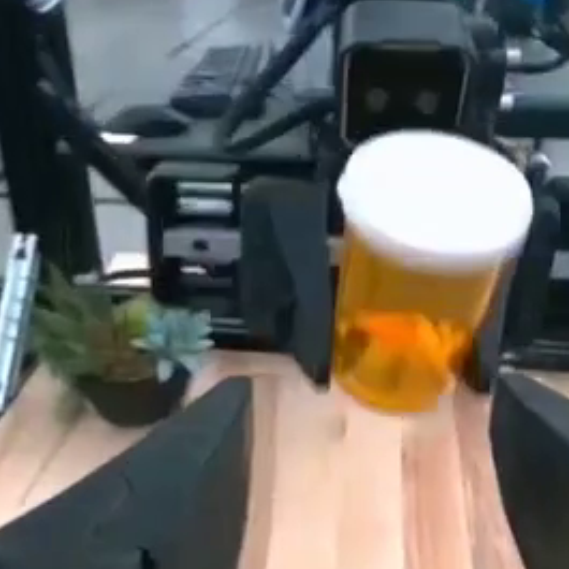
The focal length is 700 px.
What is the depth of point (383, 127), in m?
0.261
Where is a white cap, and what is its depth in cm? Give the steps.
Position in the image: (436, 198)
Opposite edges: (340, 200), (531, 200)
Span in the image = 531 - 340 = 191 px
Real span ≈ 4.6 cm
Depth = focal length · real span / span in the image = 700 · 4.6 / 191 = 16.9 cm
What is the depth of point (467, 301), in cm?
16.8
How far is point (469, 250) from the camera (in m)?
0.156
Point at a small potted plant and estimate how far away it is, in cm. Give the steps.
Position in the image: (121, 348)
Opposite edges: (32, 330), (187, 376)
Span in the image = √((187 - 32)² + (376 - 330)²) = 162 px
Real span ≈ 11.8 cm
Depth = focal length · real span / span in the image = 700 · 11.8 / 162 = 51.0 cm
